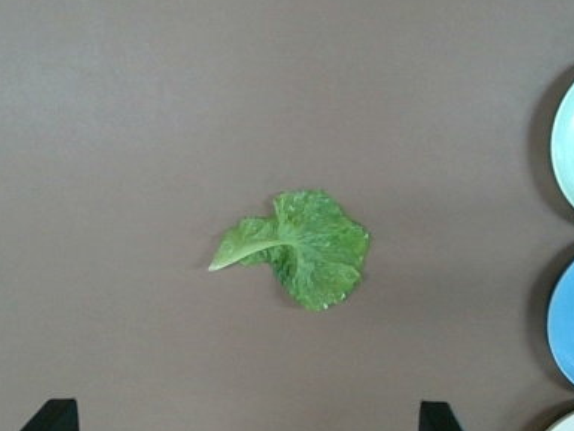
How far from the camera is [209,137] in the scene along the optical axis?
0.621 metres

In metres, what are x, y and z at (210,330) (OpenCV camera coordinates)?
(-0.086, 0.129, 0.650)

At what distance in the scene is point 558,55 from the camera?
0.626 m

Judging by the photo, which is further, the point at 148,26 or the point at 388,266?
the point at 388,266

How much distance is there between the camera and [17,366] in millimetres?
644

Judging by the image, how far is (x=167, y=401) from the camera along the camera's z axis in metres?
0.659

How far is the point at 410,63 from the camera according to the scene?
0.620m

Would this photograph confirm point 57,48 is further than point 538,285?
No

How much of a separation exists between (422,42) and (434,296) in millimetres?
280

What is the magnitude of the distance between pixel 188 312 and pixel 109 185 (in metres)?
0.164

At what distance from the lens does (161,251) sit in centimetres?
63.5

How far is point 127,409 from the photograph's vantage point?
25.89 inches

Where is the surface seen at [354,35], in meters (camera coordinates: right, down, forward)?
(0.071, -0.192, 0.614)

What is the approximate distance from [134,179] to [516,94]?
0.425 meters

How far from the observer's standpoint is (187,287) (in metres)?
0.642

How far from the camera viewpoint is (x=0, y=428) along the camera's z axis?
0.654 m

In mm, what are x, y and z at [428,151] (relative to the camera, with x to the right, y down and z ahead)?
(155, -70, 634)

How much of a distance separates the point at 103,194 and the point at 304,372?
0.984 feet

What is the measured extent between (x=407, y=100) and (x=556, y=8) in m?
0.188

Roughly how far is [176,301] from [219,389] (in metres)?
0.114

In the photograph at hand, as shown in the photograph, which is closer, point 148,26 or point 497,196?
point 148,26
